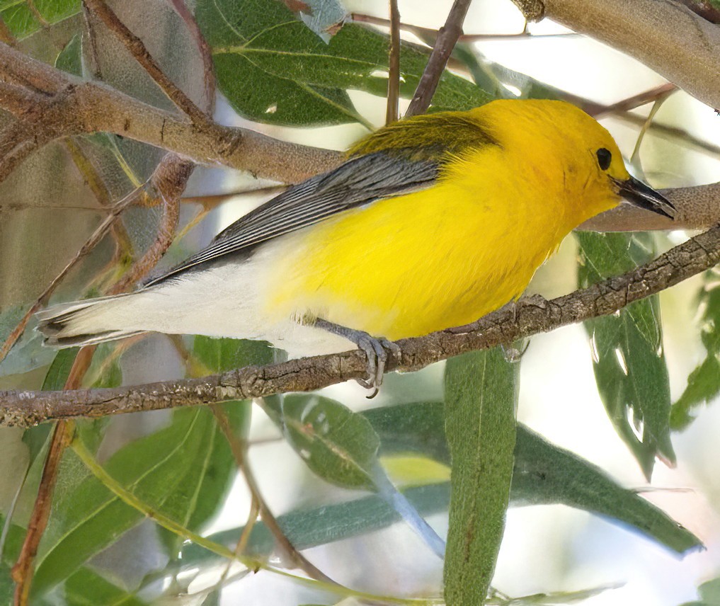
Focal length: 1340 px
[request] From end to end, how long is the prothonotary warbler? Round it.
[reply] I'd say 12 centimeters.
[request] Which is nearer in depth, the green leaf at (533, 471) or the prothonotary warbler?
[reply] Looks like the prothonotary warbler.
